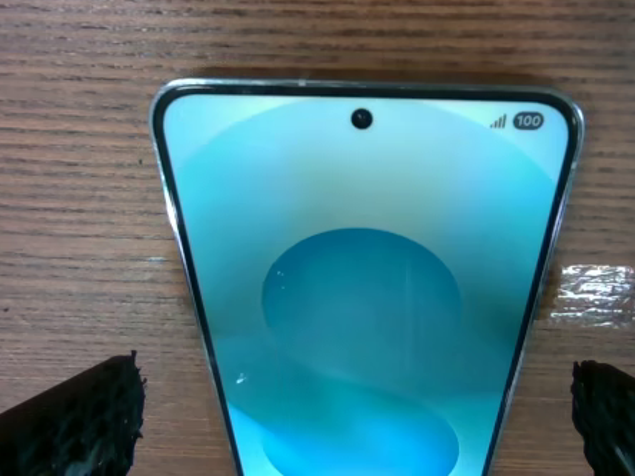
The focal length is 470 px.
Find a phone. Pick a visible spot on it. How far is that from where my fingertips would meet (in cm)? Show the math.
Where the fingertips would meet: pixel (362, 384), depth ~ 9.5 cm
Phone: pixel (368, 196), depth ~ 8.3 cm
Forward = object depth - fingertip depth = 8.3 - 9.5 = -1.2 cm
Right of the fingertips ~ 0.1 cm
Down from the fingertips ~ -3.8 cm
Straight-line distance = sqrt(forward**2 + right**2 + down**2) = sqrt((-1.2)**2 + 0.1**2 + (-3.8)**2) = 4.0 cm
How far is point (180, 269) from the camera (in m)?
0.103
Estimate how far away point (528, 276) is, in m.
0.092
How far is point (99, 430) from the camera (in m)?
0.082
